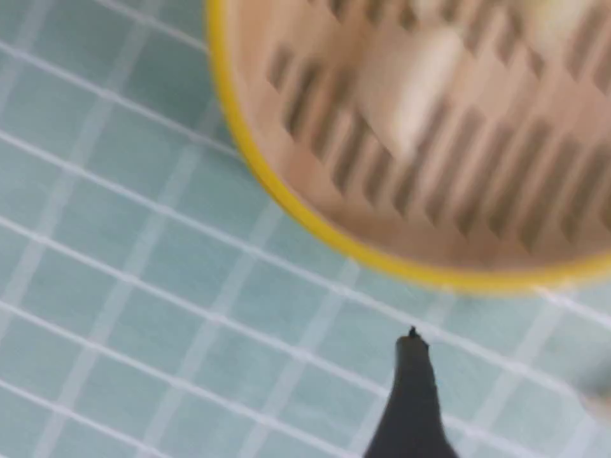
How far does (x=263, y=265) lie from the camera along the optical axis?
0.922ft

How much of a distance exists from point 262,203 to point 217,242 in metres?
0.029

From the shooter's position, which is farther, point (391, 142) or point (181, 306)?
point (181, 306)

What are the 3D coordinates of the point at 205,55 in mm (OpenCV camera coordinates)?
(-46, -80, 270)

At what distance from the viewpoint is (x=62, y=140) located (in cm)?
28.3

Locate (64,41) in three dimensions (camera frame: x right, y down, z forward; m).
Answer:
(-0.113, -0.088, 0.277)

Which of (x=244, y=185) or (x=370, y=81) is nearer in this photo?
(x=370, y=81)

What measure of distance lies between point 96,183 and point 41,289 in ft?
0.203

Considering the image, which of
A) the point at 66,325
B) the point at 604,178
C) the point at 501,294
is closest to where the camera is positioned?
the point at 604,178

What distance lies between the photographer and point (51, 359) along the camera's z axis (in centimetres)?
29.9

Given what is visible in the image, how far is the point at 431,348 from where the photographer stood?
279 millimetres

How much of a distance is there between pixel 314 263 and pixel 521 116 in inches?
4.46

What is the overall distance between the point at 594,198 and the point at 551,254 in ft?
0.090

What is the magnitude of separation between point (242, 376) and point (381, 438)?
0.217 m

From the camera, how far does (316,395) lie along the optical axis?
0.944 ft

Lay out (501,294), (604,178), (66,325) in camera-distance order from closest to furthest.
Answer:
(604,178) → (501,294) → (66,325)

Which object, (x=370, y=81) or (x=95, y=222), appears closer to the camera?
(x=370, y=81)

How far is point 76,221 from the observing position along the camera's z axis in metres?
0.288

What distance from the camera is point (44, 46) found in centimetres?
27.8

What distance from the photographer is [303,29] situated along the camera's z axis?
0.233 metres

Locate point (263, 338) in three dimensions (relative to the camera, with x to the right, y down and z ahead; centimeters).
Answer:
(-2.1, 5.4, 28.6)

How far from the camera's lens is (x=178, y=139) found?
277 mm

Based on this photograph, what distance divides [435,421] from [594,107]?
18.5 centimetres
